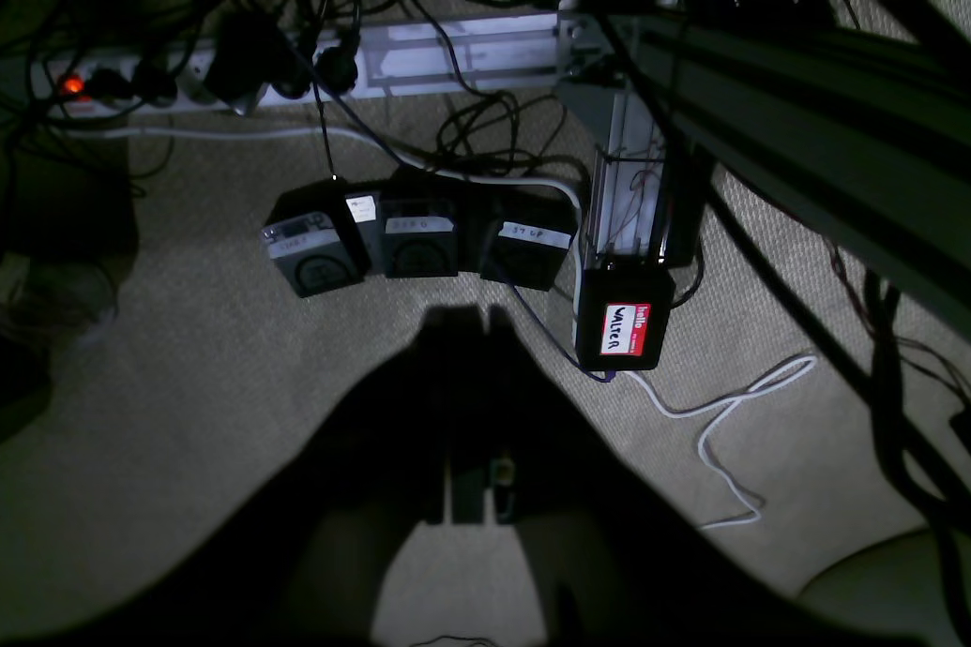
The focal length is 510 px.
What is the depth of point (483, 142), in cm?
55.8
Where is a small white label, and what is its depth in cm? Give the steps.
Pixel: (514, 231)
Endpoints: (501, 228), (569, 241)
Size in the image = √((569 − 501)² + (241 − 228)²) = 69 px
Actual size ≈ 8.1 cm
Distance = focal length × actual size ÷ size in the image = 510 × 8.1 ÷ 69 = 59.9 cm
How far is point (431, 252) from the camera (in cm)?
60.3
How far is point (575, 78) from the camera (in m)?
0.468
